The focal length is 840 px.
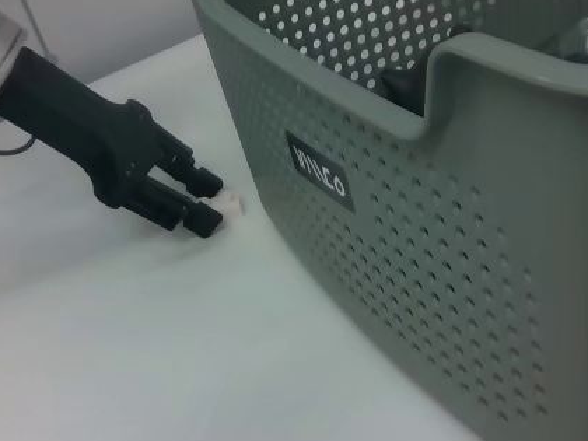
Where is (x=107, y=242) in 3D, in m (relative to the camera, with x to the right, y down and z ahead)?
(-0.122, 0.015, 0.550)

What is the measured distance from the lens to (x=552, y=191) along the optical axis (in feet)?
0.736

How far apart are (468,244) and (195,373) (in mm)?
202

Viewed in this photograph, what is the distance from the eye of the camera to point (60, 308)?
50.6 cm

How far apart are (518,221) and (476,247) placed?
3.0 centimetres

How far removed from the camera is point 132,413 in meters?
0.421

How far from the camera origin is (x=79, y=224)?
22.74 inches

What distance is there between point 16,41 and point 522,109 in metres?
0.321

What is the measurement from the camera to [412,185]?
0.952 ft

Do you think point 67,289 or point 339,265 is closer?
point 339,265

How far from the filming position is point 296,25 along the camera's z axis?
51.5 centimetres

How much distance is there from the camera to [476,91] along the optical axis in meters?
0.227

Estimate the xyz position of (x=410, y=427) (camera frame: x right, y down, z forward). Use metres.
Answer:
(0.051, 0.091, 0.371)

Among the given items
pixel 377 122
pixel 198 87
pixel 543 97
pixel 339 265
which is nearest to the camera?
pixel 543 97

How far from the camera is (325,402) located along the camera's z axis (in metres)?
0.395

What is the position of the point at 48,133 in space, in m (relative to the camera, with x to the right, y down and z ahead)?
(-0.137, -0.048, 0.475)

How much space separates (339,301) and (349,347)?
2.4cm

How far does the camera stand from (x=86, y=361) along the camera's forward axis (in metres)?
0.461

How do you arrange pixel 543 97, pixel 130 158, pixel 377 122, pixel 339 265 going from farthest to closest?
1. pixel 130 158
2. pixel 339 265
3. pixel 377 122
4. pixel 543 97

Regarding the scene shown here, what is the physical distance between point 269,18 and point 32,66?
0.453ft

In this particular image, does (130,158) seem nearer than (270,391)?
No

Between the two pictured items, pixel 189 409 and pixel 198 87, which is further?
pixel 198 87

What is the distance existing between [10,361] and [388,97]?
0.938 ft
